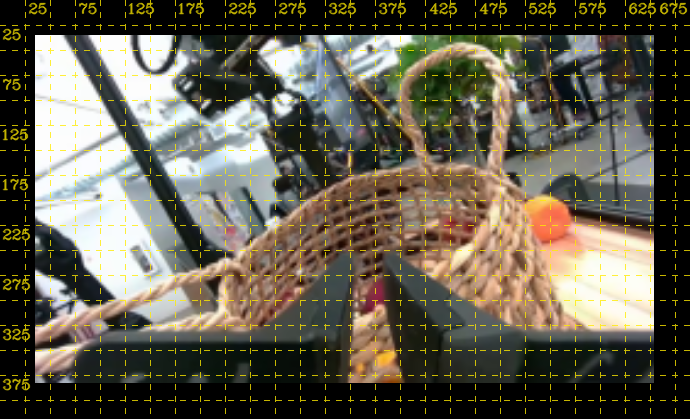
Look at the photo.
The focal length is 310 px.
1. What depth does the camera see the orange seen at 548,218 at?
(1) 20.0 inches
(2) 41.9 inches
1
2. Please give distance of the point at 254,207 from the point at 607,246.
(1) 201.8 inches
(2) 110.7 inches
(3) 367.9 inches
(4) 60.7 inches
1
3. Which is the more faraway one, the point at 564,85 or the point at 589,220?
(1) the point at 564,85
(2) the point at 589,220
1
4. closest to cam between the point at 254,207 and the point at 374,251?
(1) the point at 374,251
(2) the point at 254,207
1
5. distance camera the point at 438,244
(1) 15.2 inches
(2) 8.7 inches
1
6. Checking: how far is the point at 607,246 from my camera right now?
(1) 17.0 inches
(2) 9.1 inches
1
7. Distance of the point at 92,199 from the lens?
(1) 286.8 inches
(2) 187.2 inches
2
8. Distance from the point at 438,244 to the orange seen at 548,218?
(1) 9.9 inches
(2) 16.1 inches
1
